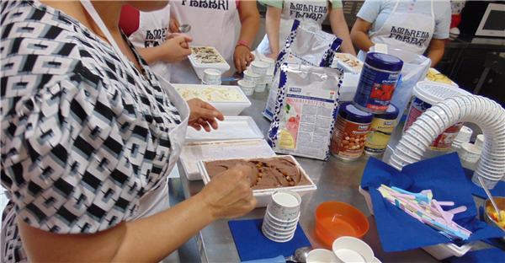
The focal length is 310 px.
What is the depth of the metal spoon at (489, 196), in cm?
106.5
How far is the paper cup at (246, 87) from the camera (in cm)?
180.3
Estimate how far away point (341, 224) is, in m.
0.999
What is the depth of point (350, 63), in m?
2.193
